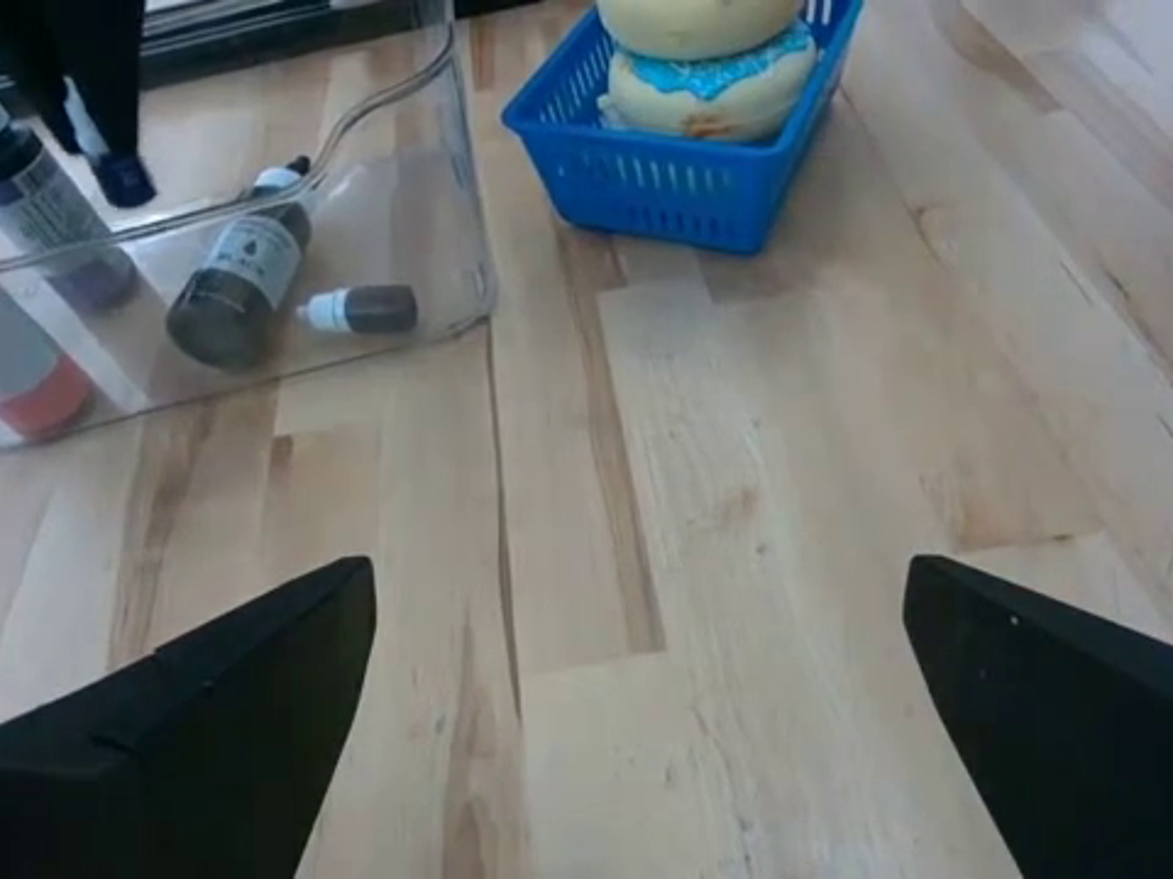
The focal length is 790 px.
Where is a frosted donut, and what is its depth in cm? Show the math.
Location: (722, 98)
Opposite edges: (607, 109), (807, 76)
Size in pixels = √((807 - 607)² + (109 - 76)²) = 203 px
Actual size ≈ 7.7 cm
Depth = focal length · actual size / size in pixels = 790 · 7.7 / 203 = 30.0 cm
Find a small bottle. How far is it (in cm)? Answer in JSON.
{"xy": [238, 284], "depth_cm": 27.8}
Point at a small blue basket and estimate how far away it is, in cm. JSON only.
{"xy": [683, 191], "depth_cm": 30.1}
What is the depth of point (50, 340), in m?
0.28
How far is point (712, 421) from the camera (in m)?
0.27
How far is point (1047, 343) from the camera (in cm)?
27.1
